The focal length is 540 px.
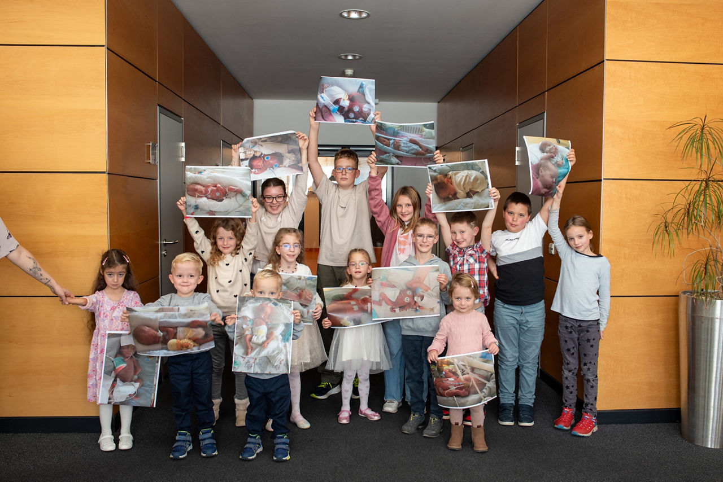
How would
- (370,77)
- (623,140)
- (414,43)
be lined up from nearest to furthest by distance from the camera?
(623,140) → (414,43) → (370,77)

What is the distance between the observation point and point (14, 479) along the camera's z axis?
2688mm

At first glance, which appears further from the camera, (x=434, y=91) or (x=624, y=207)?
(x=434, y=91)

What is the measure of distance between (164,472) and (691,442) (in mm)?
2987

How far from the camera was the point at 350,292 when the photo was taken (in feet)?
10.3

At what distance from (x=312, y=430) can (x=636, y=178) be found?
256 cm

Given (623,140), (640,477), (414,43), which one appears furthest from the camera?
(414,43)

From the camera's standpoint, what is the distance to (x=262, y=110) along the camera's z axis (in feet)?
27.4

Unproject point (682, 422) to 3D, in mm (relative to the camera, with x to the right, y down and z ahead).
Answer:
(1944, 1099, 3254)

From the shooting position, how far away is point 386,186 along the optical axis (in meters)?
8.76

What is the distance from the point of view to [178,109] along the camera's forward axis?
4543 mm

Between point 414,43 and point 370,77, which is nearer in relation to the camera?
point 414,43

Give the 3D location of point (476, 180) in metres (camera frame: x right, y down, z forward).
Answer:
(0.70, -0.37, 3.29)

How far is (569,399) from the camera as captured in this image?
3.36 m

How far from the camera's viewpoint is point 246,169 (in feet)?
10.9

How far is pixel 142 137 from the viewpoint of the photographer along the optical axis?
3691mm

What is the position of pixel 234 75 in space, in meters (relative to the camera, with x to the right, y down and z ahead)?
(-1.61, -2.10, 6.79)

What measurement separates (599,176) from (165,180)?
124 inches

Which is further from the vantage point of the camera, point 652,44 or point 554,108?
point 554,108

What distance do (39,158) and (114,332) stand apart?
1.17m

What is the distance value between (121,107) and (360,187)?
1.61m

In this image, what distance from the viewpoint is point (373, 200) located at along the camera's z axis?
3619mm

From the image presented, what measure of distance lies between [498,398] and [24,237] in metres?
3.30
